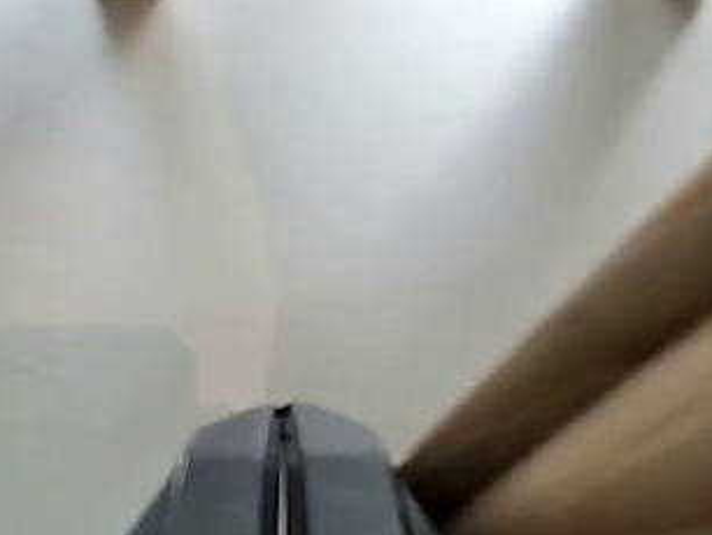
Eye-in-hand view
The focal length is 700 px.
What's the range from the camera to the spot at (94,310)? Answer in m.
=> 0.146
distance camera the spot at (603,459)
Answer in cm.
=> 6.7
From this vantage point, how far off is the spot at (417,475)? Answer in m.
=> 0.085
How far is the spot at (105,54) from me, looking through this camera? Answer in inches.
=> 7.2
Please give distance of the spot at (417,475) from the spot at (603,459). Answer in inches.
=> 1.0
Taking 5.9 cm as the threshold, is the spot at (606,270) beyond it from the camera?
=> Yes
